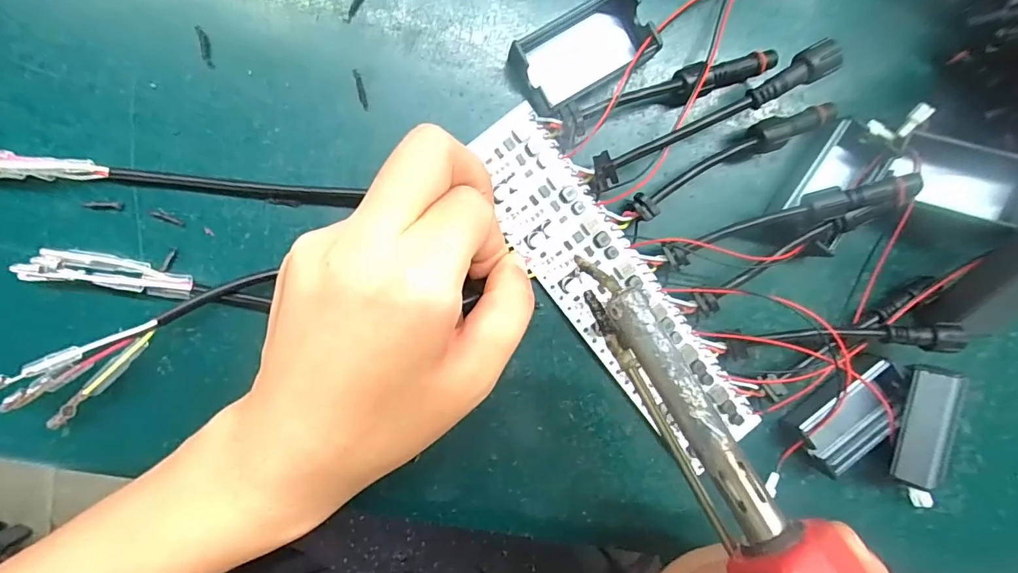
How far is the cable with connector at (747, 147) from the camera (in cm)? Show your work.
Edges: (632, 211), (829, 102)
Actual size ≈ 9.4 cm
Size in pixels = √((829 − 632)² + (211 − 102)²) = 225 px
Focal length ≈ 490 px
Distance from the camera = focal length × actual size ÷ size in pixels = 490 × 9.4 ÷ 225 = 20.5 cm
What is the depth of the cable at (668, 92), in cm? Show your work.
Edges: (561, 129), (777, 52)
Actual size ≈ 9.4 cm
Size in pixels = √((777 − 561)² + (129 − 52)²) = 229 px
Distance from the camera = focal length × actual size ÷ size in pixels = 490 × 9.4 ÷ 229 = 20.1 cm
